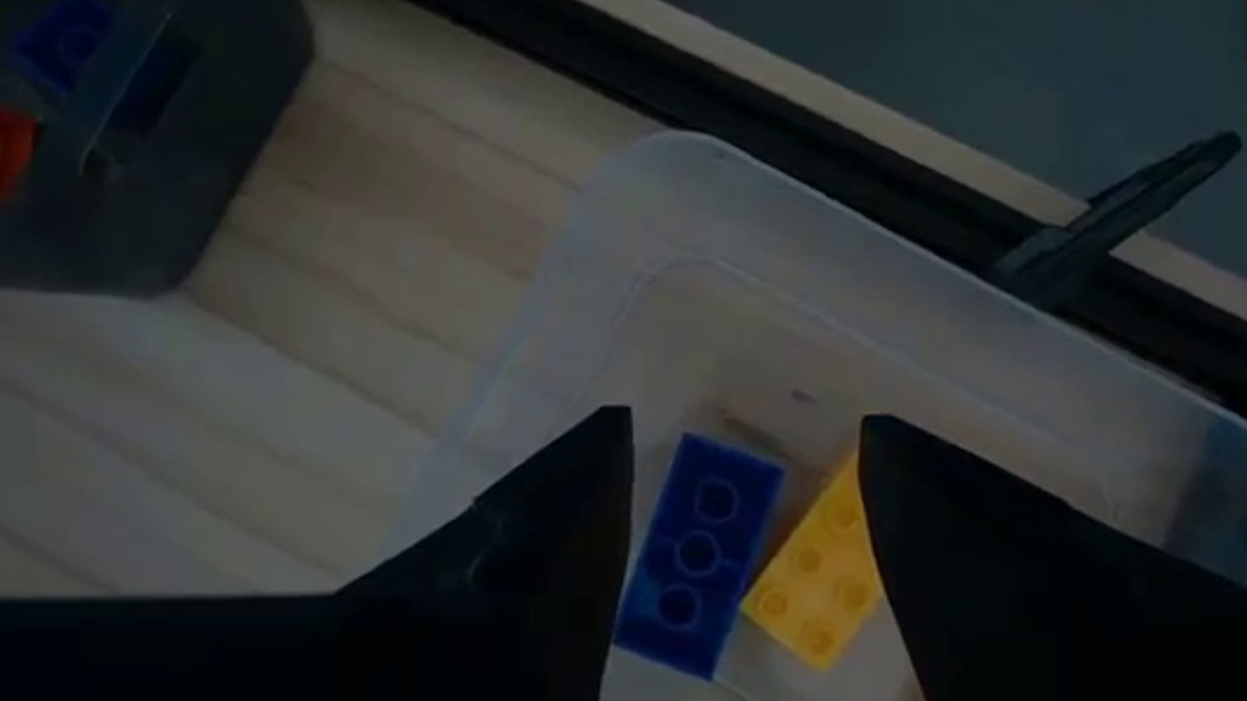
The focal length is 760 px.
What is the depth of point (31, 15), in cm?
27.8
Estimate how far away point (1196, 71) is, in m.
1.15
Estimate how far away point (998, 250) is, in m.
0.25
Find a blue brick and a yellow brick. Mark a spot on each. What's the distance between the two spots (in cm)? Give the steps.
Blue brick: at (718, 492), depth: about 22.6 cm
Yellow brick: at (812, 596), depth: about 22.3 cm
Difference in the image plane: about 4.1 cm
Depth difference = 22.6 - 22.3 = 0.3 cm
Total distance = sqrt(difference in the image plane^2 + depth difference^2) = sqrt(4.1^2 + 0.3^2) = 4.1 cm
